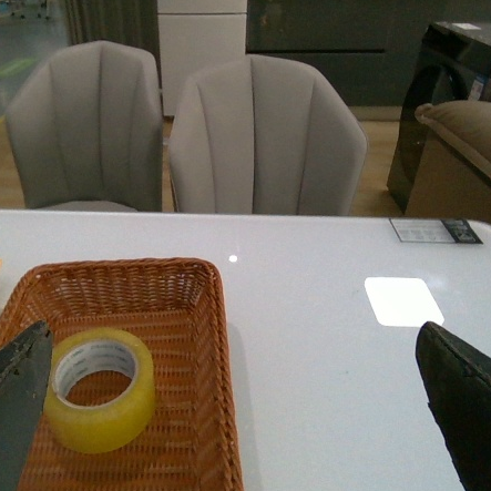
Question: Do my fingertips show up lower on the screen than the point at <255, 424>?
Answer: no

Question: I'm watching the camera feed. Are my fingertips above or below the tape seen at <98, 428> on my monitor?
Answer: above

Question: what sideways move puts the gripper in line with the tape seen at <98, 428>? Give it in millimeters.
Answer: 95 millimeters to the left

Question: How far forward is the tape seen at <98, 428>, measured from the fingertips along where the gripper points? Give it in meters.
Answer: 0.170 meters

